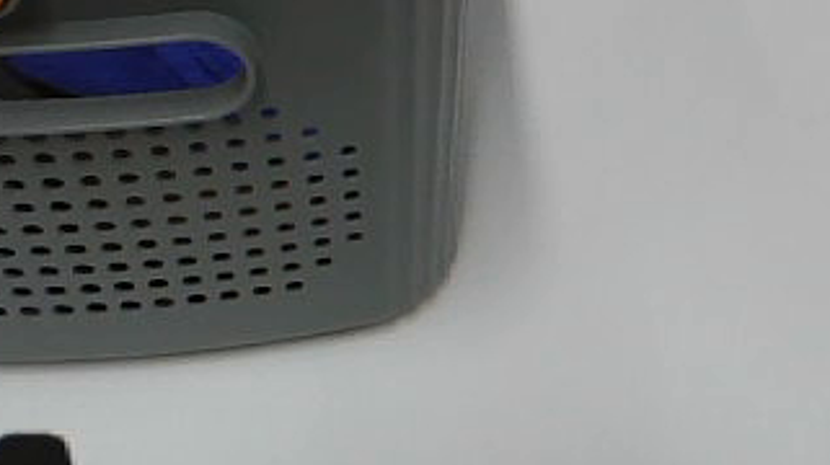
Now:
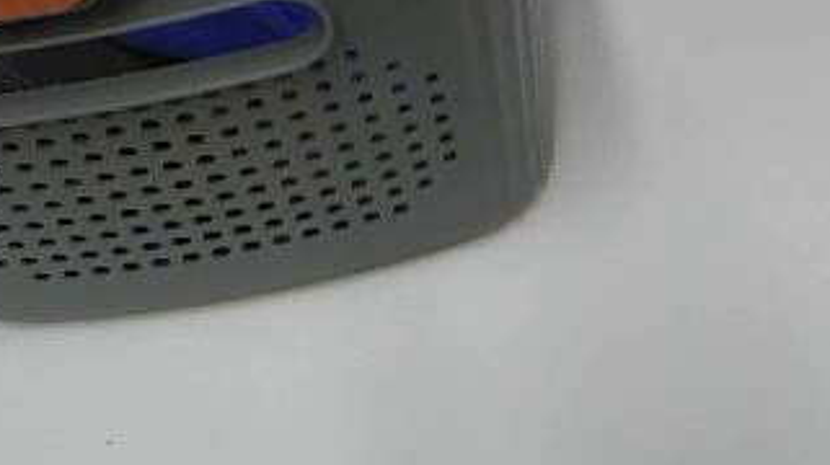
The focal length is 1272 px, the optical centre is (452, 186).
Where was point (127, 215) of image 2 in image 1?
[2, 254]
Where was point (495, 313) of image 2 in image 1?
[378, 405]
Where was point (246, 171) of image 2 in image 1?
[139, 223]
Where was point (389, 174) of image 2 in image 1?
[288, 246]
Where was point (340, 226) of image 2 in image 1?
[228, 295]
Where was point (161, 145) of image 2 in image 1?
[52, 183]
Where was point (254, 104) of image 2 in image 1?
[159, 151]
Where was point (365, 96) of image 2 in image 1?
[276, 160]
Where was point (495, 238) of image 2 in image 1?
[388, 327]
